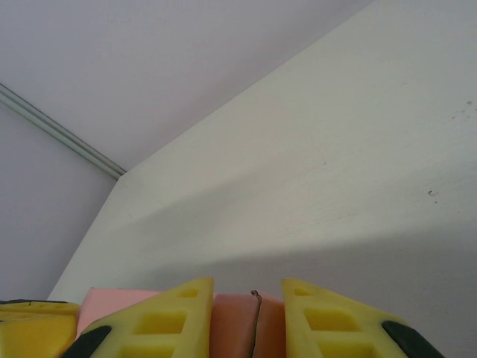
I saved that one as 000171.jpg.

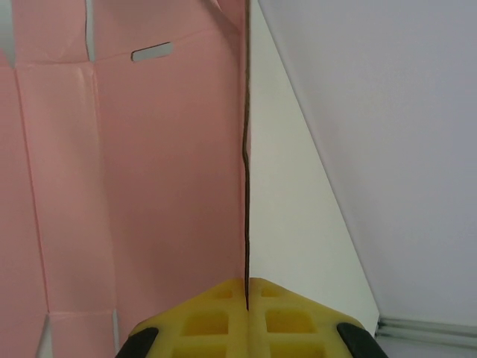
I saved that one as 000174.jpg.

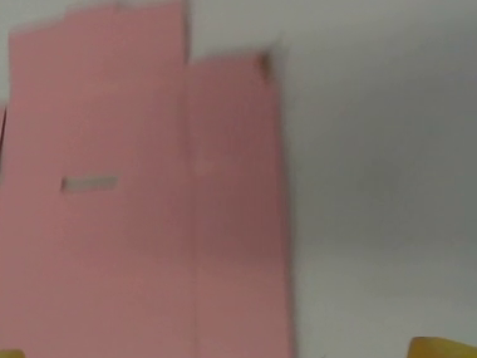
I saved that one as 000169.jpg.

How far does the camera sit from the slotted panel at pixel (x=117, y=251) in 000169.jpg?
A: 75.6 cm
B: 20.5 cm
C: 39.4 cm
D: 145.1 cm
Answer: B
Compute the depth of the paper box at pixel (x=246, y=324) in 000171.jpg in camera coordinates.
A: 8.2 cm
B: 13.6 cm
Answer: A
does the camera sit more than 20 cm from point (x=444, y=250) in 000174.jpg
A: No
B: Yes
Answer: B
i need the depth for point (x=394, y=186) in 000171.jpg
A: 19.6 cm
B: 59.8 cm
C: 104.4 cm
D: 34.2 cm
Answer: A
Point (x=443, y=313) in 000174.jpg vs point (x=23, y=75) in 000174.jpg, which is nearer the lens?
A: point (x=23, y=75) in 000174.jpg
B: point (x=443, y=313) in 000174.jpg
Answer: A
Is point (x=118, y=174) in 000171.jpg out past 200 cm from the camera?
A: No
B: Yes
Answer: A
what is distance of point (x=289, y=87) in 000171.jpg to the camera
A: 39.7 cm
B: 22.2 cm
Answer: A
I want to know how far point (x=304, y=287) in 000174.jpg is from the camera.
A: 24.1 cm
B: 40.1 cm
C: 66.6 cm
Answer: B
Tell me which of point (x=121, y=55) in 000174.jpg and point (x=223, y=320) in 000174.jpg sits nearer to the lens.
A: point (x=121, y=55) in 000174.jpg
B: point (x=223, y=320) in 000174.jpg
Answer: B
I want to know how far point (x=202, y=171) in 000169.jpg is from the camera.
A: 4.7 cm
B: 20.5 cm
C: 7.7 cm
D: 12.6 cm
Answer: B
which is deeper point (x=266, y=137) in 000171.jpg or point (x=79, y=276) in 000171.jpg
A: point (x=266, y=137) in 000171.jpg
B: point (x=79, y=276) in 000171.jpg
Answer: B
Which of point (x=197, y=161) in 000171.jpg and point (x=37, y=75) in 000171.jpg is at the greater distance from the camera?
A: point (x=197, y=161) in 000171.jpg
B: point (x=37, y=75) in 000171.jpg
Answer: B
